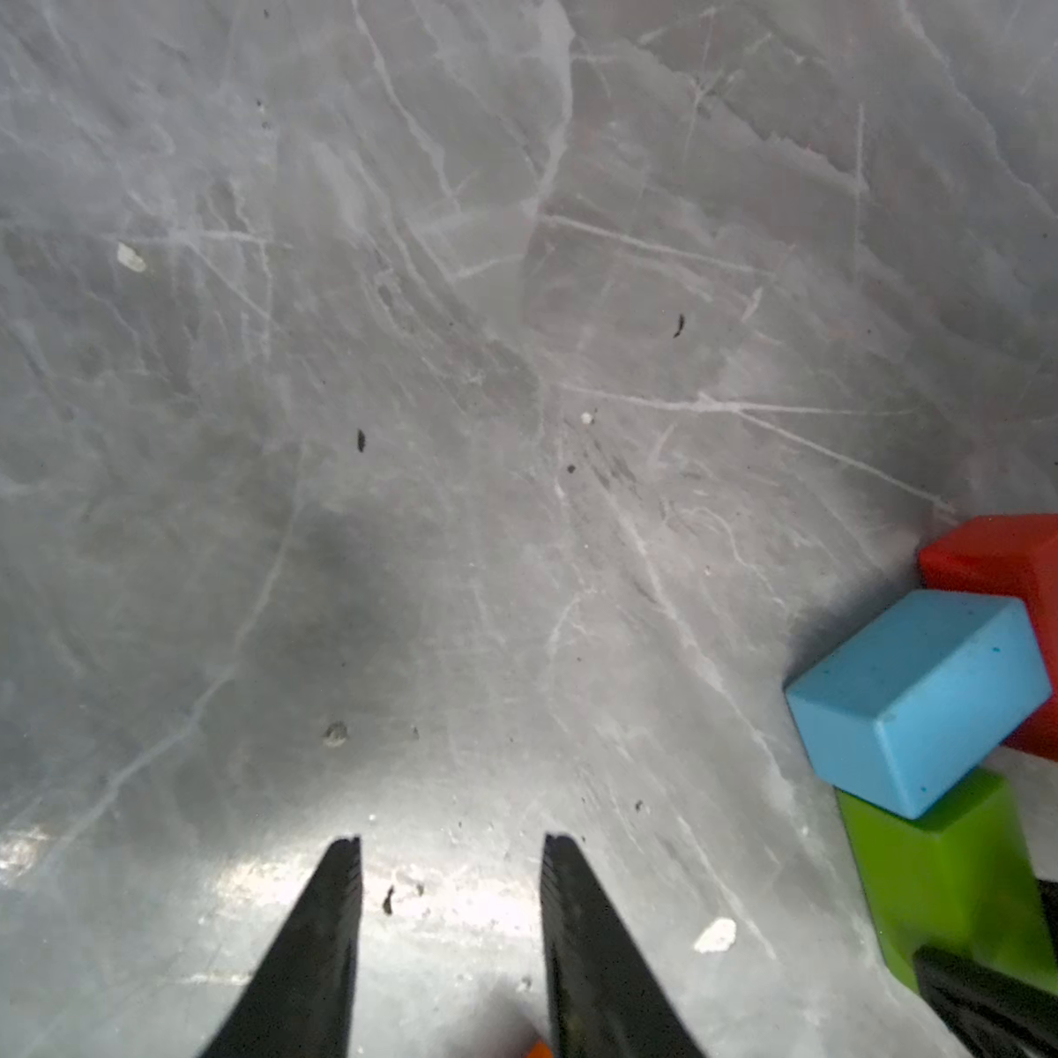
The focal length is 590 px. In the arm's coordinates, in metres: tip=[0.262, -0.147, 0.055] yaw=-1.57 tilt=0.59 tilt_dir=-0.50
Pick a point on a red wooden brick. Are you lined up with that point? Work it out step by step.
Red wooden brick: at (1032, 556)
Spot straight below the gripper: (412, 768)
Error right in the image: about 0.158 m
Error up in the image: about 0.046 m
Image right, in the arm's axes = (cos(yaw), sin(yaw)) = (cos(-1.57), sin(-1.57)) = (0.001, -1.000)
Image up, in the arm's axes = (-sin(yaw), cos(yaw)) = (1.000, 0.001)
Move = error right * image right + error up * image up = 0.158 * (0.001, -1.000) + 0.046 * (1.000, 0.001) = (0.046, -0.158) m
Target = tip + move = (0.262, -0.147) + (0.046, -0.158) = (0.308, -0.305) m
Distance to move = sqrt(0.046^2 + (-0.158)^2) = 0.165 m
Lined up (within 0.02 m)? 0.165 >= 0.02, so no
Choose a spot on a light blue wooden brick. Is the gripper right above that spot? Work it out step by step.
Light blue wooden brick: at (927, 689)
Spot straight below the gripper: (412, 768)
Error right in the image: about 0.122 m
Error up in the image: about 0.015 m
Image right, in the arm's axes = (cos(yaw), sin(yaw)) = (cos(-1.57), sin(-1.57)) = (0.001, -1.000)
Image up, in the arm's axes = (-sin(yaw), cos(yaw)) = (1.000, 0.001)
Move = error right * image right + error up * image up = 0.122 * (0.001, -1.000) + 0.015 * (1.000, 0.001) = (0.015, -0.122) m
Target = tip + move = (0.262, -0.147) + (0.015, -0.122) = (0.277, -0.269) m
Distance to move = sqrt(0.015^2 + (-0.122)^2) = 0.123 m
Lined up (within 0.02 m)? 0.123 >= 0.02, so no
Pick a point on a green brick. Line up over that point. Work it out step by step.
Green brick: at (944, 865)
Spot straight below the gripper: (412, 768)
Error right in the image: about 0.128 m
Error up in the image: about -0.026 m
Image right, in the arm's axes = (cos(yaw), sin(yaw)) = (cos(-1.57), sin(-1.57)) = (0.001, -1.000)
Image up, in the arm's axes = (-sin(yaw), cos(yaw)) = (1.000, 0.001)
Move = error right * image right + error up * image up = 0.128 * (0.001, -1.000) + (-0.026) * (1.000, 0.001) = (-0.026, -0.128) m
Target = tip + move = (0.262, -0.147) + (-0.026, -0.128) = (0.236, -0.275) m
Distance to move = sqrt((-0.026)^2 + (-0.128)^2) = 0.131 m
Lined up to begin with (within 0.02 m)? 0.131 >= 0.02, so no
